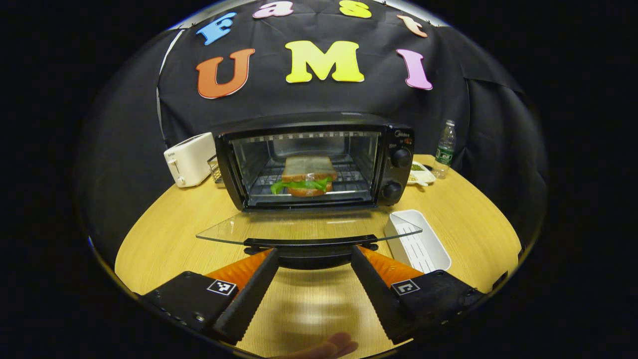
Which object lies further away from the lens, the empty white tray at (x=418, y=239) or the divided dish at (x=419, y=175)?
the divided dish
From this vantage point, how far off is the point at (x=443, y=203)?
roughly 29.7 cm
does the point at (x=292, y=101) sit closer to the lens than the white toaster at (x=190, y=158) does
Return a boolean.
false
